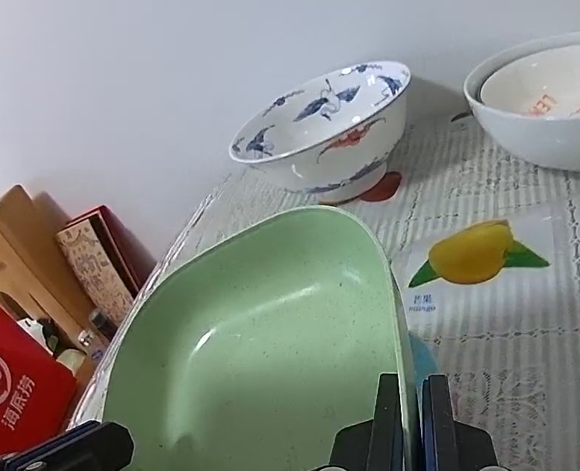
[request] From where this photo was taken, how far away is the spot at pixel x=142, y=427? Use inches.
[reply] Depth: 7.2 in.
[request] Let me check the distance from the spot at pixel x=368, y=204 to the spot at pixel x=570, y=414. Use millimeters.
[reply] Straight line: 253 mm.
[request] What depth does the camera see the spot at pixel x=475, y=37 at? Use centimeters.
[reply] That's 40.1 cm.
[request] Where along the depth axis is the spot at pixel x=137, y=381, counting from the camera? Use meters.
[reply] 0.192 m, roughly.
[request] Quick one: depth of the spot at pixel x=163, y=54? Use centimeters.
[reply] Depth: 55.1 cm.
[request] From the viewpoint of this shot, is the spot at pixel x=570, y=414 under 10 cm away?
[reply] Nope.
